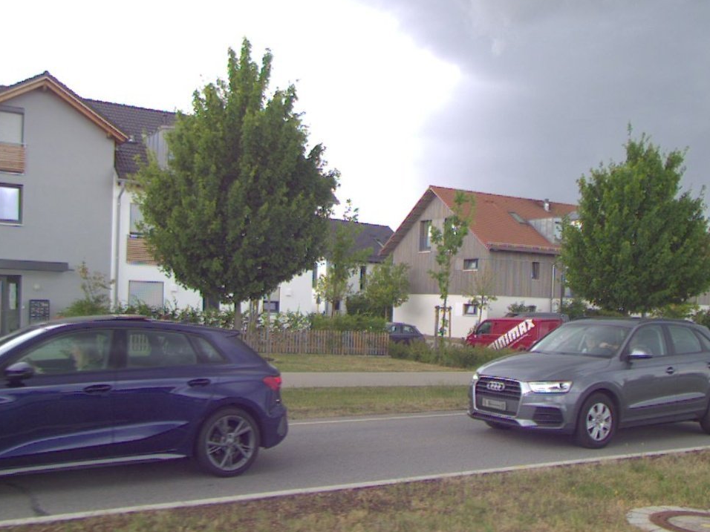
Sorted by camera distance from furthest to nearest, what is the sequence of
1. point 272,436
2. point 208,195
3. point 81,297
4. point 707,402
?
point 81,297 → point 208,195 → point 707,402 → point 272,436

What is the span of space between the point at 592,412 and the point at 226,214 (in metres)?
7.55

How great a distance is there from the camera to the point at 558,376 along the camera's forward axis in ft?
29.9

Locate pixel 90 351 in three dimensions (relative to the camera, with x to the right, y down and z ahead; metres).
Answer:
(-2.41, 0.74, 6.51)

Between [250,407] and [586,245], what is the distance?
1581 cm

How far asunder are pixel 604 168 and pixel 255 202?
11.2 metres

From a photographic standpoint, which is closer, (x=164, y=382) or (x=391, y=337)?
(x=164, y=382)

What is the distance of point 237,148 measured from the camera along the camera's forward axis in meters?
14.6

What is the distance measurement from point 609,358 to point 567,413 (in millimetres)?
982

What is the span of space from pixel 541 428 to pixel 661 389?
5.29 ft

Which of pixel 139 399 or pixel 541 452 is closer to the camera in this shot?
pixel 139 399

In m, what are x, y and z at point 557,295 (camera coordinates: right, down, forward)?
(13.39, 1.92, 49.16)

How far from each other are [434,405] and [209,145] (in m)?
6.26

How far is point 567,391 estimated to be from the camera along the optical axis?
888 cm

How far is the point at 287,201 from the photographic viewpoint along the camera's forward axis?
1365 centimetres

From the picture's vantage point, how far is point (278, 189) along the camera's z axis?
13.9 meters

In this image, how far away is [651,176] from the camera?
20870mm

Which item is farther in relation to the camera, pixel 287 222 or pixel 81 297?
pixel 81 297

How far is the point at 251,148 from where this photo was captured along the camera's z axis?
554 inches

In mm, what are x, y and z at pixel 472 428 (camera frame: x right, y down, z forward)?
(1544, 2068, 9642)

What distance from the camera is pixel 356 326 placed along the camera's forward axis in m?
28.8

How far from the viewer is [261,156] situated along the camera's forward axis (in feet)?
46.9

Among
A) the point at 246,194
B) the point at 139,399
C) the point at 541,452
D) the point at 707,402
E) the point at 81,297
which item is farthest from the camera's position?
the point at 81,297
